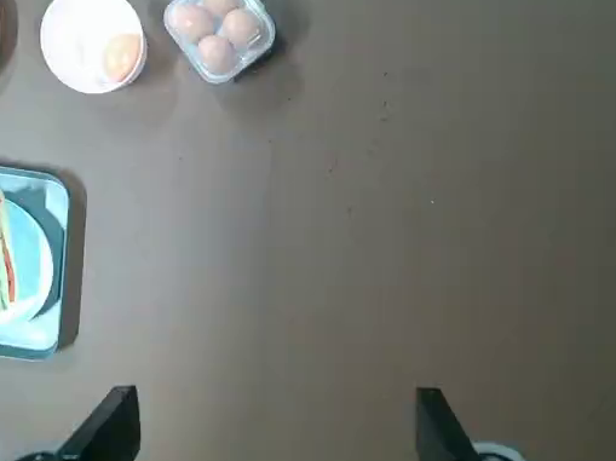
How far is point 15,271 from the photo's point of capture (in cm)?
59.1

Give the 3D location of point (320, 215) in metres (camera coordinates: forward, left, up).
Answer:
(0.597, -0.015, 0.019)

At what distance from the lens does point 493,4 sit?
55.7 cm

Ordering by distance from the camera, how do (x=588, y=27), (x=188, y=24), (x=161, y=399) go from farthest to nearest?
(x=161, y=399), (x=588, y=27), (x=188, y=24)

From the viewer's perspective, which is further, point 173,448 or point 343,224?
point 173,448

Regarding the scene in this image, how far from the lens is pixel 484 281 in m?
0.606

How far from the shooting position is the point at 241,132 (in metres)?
0.583

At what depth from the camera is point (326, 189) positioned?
1.943 feet

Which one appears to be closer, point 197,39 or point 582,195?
point 197,39

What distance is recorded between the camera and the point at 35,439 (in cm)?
64.6

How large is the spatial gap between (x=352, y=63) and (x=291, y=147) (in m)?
0.126

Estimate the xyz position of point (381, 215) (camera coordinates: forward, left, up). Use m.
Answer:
(0.596, -0.093, 0.019)

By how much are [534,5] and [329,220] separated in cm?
35.7

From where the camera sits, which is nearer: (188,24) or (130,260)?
(188,24)

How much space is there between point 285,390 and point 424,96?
1.385ft

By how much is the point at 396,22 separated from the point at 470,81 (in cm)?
11.5

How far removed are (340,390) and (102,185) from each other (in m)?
0.411

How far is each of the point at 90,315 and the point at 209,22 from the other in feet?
1.318

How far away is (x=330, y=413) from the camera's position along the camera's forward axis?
63.5 cm

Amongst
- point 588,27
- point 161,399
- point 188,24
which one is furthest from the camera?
point 161,399

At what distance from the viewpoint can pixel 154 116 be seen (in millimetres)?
582

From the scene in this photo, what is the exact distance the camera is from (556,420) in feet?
2.070

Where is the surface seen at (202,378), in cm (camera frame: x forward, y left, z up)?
(63.0, 14.2, -19.9)
